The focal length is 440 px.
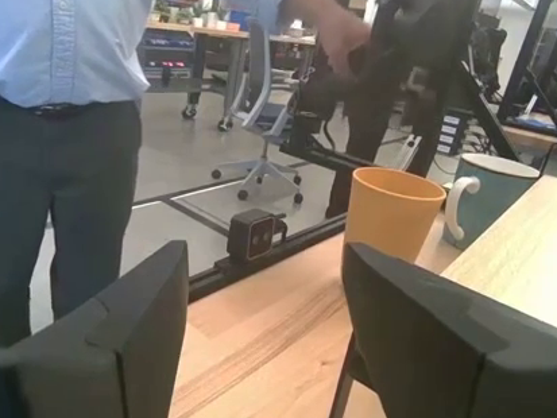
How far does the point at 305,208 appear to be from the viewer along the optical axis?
291.3cm

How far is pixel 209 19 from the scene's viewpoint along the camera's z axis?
3.608m

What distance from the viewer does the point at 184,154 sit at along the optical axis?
3478 mm

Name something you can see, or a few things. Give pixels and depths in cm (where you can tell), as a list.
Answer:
- teal mug (488, 193): 59.2 cm
- person (45, 103)
- tan cup (394, 213): 40.6 cm

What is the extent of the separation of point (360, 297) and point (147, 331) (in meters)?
0.046

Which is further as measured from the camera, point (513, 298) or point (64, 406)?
point (513, 298)

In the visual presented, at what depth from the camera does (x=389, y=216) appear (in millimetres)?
408

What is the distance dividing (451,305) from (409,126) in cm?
76.1

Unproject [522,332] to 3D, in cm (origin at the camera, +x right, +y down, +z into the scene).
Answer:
(3.7, 1.9, 7.4)

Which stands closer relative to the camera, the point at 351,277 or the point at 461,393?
the point at 461,393

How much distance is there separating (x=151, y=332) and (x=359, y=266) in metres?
0.046

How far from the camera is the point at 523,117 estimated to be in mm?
2096

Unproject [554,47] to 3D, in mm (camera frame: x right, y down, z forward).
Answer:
(1388, -820, 2399)

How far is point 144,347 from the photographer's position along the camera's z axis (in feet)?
0.237

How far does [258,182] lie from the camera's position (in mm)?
3142

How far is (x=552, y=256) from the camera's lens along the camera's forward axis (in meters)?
0.270

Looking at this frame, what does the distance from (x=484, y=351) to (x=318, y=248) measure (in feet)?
1.623

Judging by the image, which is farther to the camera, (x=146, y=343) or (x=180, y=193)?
(x=180, y=193)
